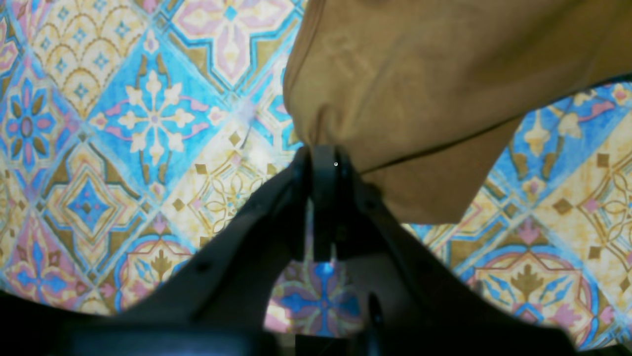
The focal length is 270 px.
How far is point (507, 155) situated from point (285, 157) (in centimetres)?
13.7

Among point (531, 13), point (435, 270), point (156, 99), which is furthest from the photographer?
point (156, 99)

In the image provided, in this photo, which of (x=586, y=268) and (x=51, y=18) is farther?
(x=51, y=18)

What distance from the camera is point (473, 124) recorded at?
0.148 m

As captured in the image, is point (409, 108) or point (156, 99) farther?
point (156, 99)

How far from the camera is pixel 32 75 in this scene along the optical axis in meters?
0.210

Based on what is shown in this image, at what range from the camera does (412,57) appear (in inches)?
5.86

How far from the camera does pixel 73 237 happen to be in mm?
214

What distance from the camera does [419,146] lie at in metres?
0.153

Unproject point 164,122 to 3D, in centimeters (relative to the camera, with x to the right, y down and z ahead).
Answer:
(-11.4, -4.3, 19.5)

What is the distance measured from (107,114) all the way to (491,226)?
0.281 meters

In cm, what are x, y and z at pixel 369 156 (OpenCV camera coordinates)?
(2.8, -1.4, 15.6)

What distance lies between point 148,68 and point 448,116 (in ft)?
0.678

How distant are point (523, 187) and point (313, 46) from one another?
15.1 centimetres

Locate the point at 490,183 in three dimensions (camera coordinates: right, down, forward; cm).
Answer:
(10.2, 0.1, 16.1)

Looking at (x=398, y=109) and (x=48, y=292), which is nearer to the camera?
(x=398, y=109)

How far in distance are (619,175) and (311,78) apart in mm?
186

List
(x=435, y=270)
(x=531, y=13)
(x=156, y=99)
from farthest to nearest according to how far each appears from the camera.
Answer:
1. (x=156, y=99)
2. (x=531, y=13)
3. (x=435, y=270)

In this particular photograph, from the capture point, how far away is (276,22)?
176 millimetres

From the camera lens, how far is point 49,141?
8.32 inches

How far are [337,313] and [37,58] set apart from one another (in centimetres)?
30.4

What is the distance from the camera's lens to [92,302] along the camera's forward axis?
0.708 ft

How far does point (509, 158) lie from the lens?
0.159 metres
